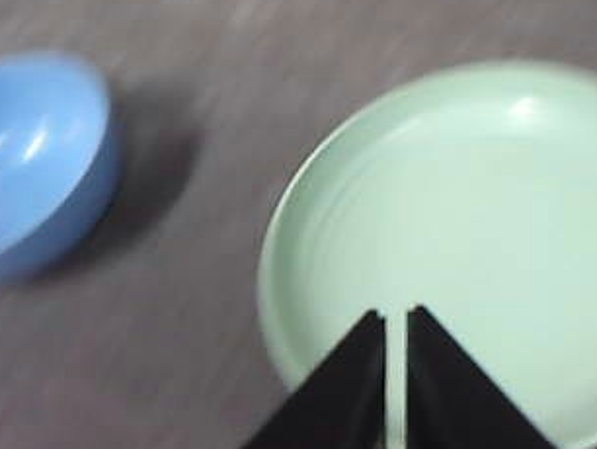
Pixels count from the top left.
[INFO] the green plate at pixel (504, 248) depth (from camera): 0.395 m
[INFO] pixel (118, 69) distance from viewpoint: 0.564 m
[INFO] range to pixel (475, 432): 0.088 m
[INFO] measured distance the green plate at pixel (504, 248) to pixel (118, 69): 0.289 m
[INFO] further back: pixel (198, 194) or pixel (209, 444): Pixel (198, 194)
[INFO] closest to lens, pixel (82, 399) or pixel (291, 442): Pixel (291, 442)
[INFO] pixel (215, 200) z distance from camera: 0.475 m
